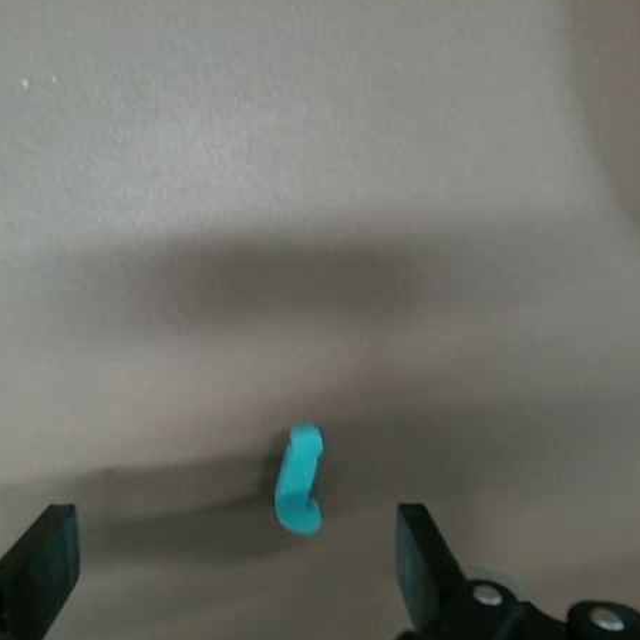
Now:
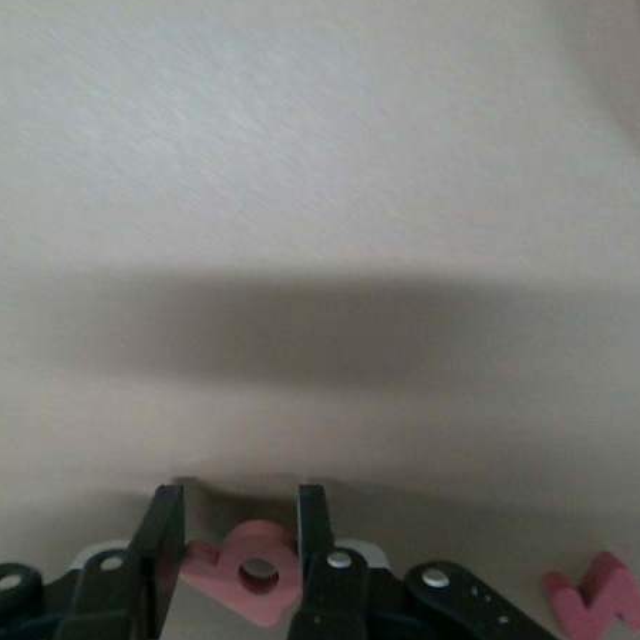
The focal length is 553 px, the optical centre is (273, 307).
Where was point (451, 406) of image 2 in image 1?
[620, 539]
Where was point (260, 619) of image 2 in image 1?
out of view
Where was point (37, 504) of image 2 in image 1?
out of view
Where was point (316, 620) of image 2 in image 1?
on the gripper
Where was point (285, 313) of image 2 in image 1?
[466, 508]
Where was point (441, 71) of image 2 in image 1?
[548, 287]
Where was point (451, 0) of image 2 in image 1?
[542, 230]
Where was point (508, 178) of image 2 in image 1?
[622, 352]
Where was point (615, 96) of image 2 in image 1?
out of view
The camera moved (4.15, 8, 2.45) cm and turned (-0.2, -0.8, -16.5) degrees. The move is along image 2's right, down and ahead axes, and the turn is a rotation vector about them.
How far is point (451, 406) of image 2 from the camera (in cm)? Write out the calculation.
Same point in image 1: (620, 539)
Lens distortion: small
Corrected for the turn = (620, 539) rotated by (0.2, 0.8, 16.5) degrees = (549, 629)
Disparity in y = 629 - 406 = 223 px
Pixels from centre = 629 - 307 = 322 px
Depth = (focal length · move down - pixels from centre · move ahead) / disparity = (553 · 8 - 322 · 2.45) / 223 = (4424 - 788.9) / 223 = 3635.1 / 223 = 16.3 cm
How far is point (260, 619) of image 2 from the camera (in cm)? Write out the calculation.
Same point in image 1: out of view, so can't triangulate
Estimated depth ≈ 15.6 cm
